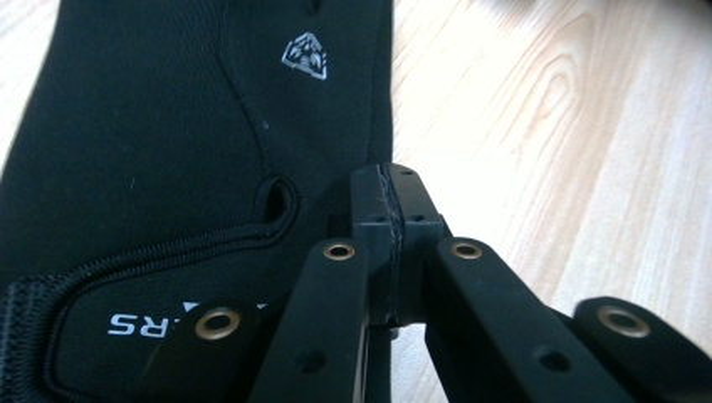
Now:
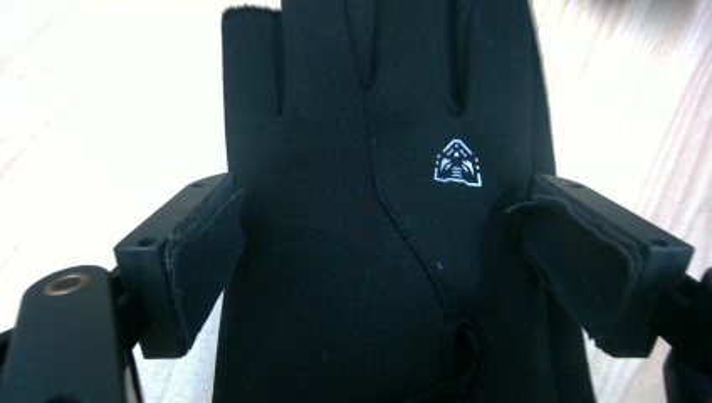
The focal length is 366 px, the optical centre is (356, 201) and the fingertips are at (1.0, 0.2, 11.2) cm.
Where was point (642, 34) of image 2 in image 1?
[492, 13]
